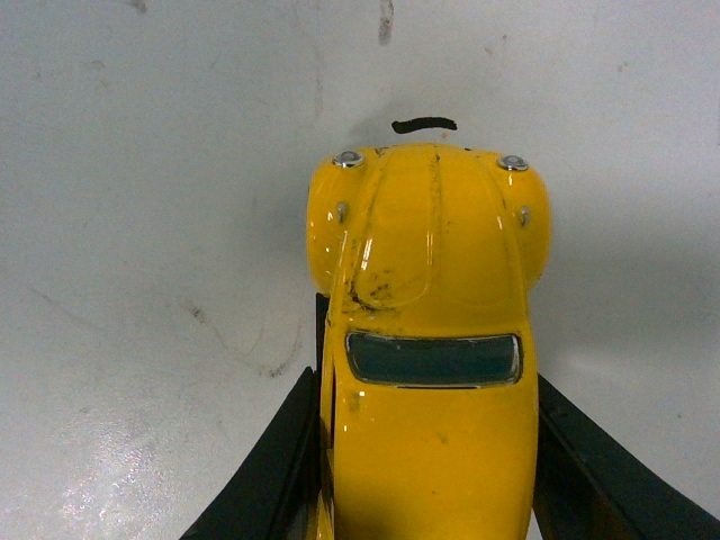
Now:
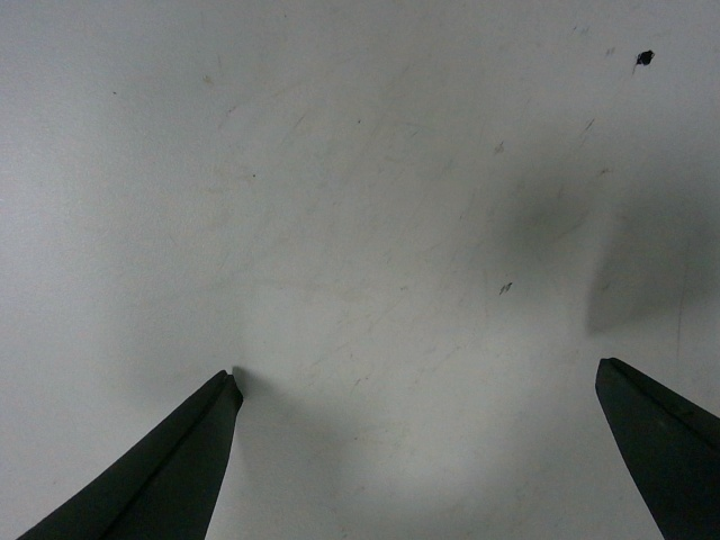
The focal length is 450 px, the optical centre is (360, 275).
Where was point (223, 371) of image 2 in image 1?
on the gripper
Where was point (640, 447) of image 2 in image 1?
on the gripper
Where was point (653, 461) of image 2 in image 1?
on the gripper
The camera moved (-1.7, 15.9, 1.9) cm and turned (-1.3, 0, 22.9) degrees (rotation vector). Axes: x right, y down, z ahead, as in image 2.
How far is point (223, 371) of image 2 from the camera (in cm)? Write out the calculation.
Same point in image 1: it moves with the camera, so can't triangulate
Depth: about 9.9 cm
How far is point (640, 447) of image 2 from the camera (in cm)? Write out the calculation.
Same point in image 1: it moves with the camera, so can't triangulate
Depth: about 8.5 cm
